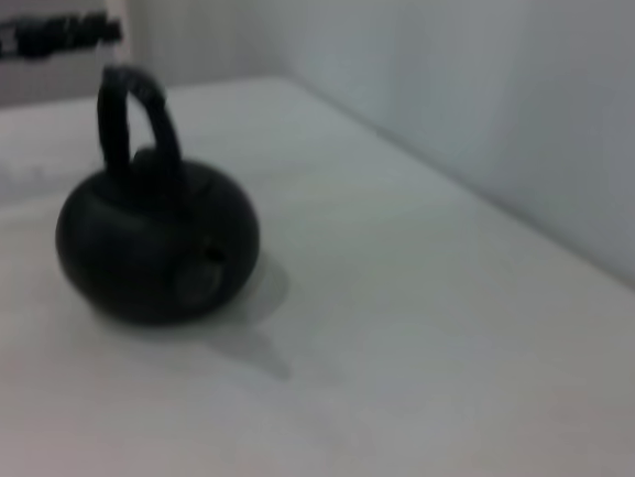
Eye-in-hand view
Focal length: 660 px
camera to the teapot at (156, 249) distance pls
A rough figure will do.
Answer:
0.39 meters
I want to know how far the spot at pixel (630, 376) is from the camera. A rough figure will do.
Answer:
0.40 meters
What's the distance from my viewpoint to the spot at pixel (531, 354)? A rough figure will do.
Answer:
0.41 meters
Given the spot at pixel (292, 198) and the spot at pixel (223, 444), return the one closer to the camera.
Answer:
the spot at pixel (223, 444)
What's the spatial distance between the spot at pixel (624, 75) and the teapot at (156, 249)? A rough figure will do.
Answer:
0.33 meters
